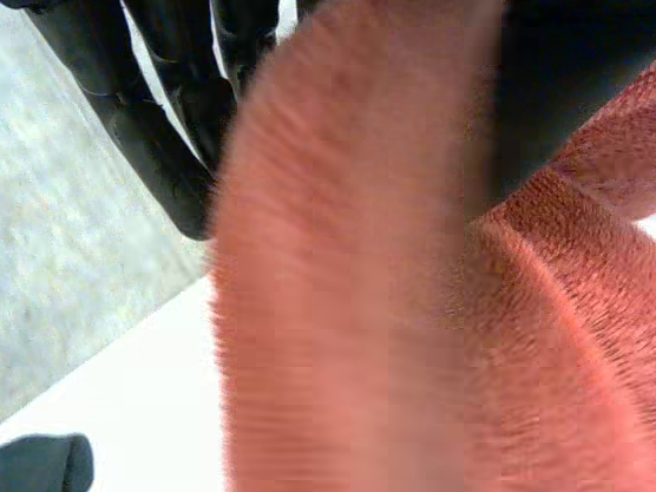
Depth to point (183, 339), please.
=> I'd say 571 mm.
Point (90, 215) vs point (137, 400): is the first one farther from the camera?
=> Yes
Camera distance of point (31, 283)?
=> That's 575 mm.
Point (139, 379) — depth?
=> Point (139, 379) sits about 532 mm away.
Please report the distance between the lens and point (142, 273).
=> Close to 655 mm.
